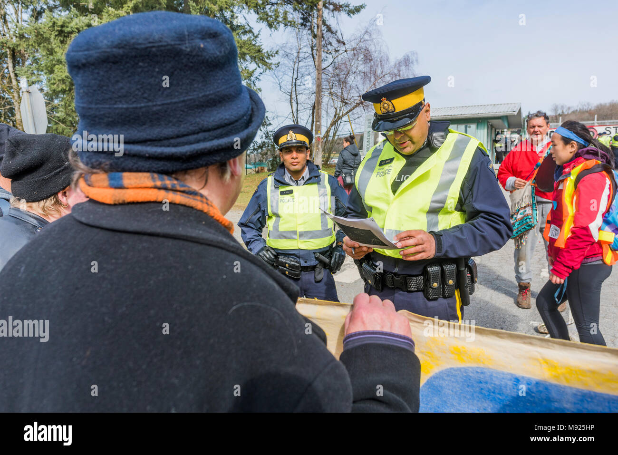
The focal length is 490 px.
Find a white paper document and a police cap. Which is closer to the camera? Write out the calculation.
White paper document: at (363, 232), depth ≈ 152.4 cm
Police cap: at (397, 102), depth ≈ 170.9 cm
Depths: 152.4 < 170.9
Closer: white paper document
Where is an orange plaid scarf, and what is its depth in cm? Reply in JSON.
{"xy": [147, 192], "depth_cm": 76.7}
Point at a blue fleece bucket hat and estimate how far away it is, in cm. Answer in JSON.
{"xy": [160, 94], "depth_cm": 75.8}
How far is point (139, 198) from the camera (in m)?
0.766
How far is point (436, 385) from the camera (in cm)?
128.0
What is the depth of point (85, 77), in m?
0.767
